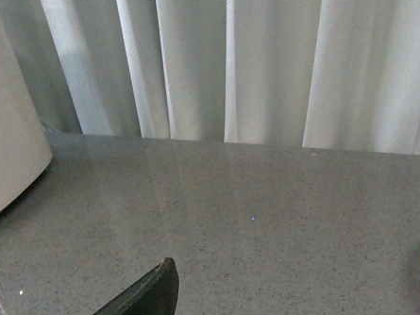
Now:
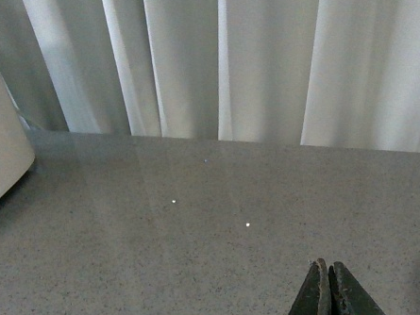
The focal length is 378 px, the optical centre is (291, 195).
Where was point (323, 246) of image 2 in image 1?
[323, 238]
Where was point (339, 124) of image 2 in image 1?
[339, 127]
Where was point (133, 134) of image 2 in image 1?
[143, 136]
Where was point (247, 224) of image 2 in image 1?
[252, 218]
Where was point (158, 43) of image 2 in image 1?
[169, 50]
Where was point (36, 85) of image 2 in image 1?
[52, 89]
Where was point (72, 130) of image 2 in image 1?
[85, 132]
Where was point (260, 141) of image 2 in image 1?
[263, 144]
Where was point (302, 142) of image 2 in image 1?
[304, 145]
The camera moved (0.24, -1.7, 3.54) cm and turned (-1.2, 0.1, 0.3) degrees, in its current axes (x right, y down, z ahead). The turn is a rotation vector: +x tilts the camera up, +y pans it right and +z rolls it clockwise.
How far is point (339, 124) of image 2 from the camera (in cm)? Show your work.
In image 1: (339, 127)
Lens distortion: small
Corrected for the turn = (339, 127) rotated by (1.2, -0.1, -0.3) degrees = (338, 119)
Parallax in y = 119 - 124 = -5 px, too small to triangulate
Depth ≈ 67.7 cm
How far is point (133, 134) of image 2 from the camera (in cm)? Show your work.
In image 1: (143, 136)
Lens distortion: small
Corrected for the turn = (143, 136) rotated by (1.2, -0.1, -0.3) degrees = (141, 129)
Parallax in x = 141 - 133 = 8 px, too small to triangulate
Depth ≈ 74.1 cm
